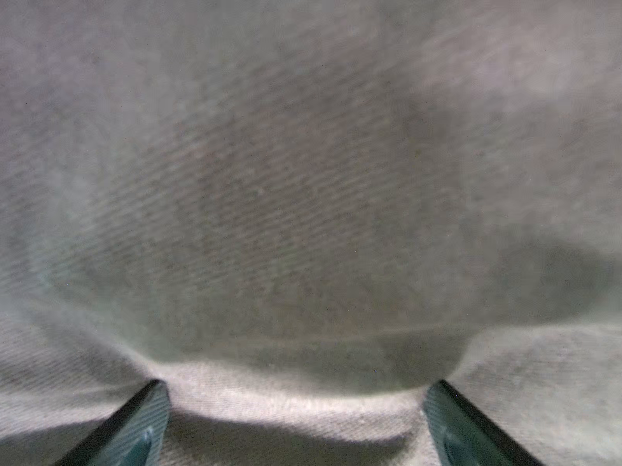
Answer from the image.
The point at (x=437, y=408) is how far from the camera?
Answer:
8.8 cm.
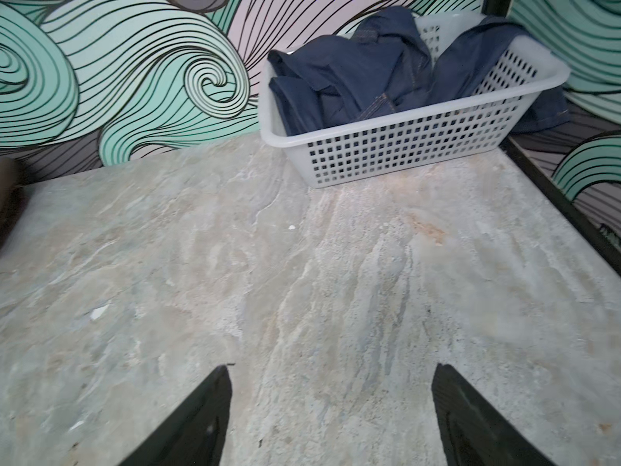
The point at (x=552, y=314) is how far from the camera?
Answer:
22.4 cm.
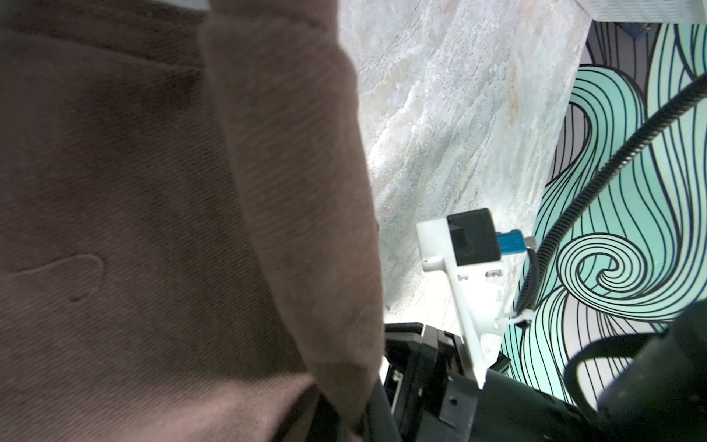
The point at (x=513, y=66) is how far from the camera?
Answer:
24.8 cm.
